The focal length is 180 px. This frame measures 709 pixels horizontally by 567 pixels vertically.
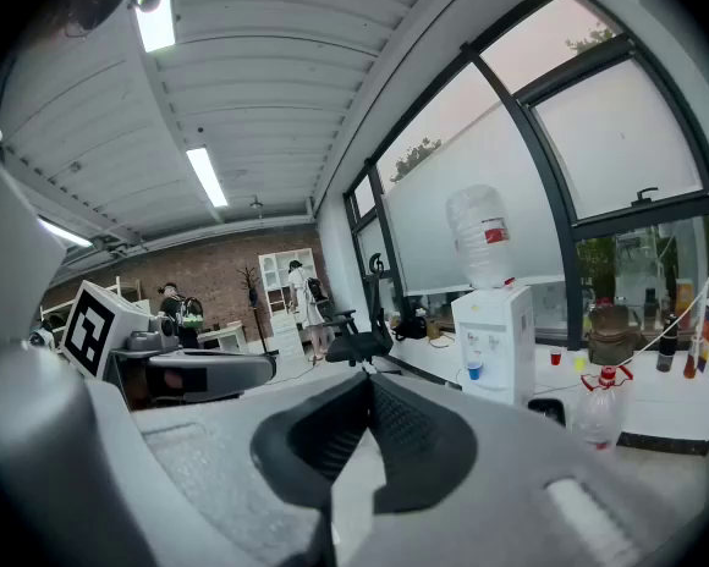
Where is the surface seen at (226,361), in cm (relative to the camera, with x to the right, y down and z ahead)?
(-10.7, 6.4, 13.2)

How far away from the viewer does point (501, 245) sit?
0.646m

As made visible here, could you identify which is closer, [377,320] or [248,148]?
[377,320]

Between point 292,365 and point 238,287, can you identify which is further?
point 238,287

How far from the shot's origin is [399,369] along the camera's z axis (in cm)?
190.4

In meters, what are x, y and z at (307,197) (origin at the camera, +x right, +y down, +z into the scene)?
(-0.969, -1.749, 3.523)

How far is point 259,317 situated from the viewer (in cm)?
332.1

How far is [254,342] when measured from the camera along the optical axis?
3.312 meters

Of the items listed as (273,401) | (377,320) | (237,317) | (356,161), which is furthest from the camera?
(237,317)

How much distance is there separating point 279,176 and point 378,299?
2578 mm

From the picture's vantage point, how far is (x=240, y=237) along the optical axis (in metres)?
3.368

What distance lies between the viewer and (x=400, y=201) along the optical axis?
1.977m

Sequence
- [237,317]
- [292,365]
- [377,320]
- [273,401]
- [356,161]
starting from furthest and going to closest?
[237,317], [292,365], [356,161], [377,320], [273,401]

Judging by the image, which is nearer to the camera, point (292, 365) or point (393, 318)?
point (393, 318)

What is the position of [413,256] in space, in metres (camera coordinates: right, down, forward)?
(0.658, -0.308, 1.978)

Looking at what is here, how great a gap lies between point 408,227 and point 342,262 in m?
1.350

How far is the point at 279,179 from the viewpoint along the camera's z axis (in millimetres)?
2685

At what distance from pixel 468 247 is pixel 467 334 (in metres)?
0.426

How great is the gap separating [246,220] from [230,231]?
0.379 meters

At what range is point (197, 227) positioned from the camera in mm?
3081

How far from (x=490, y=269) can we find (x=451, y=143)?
4.038ft

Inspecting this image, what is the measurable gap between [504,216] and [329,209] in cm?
290.3

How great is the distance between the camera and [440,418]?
52 mm
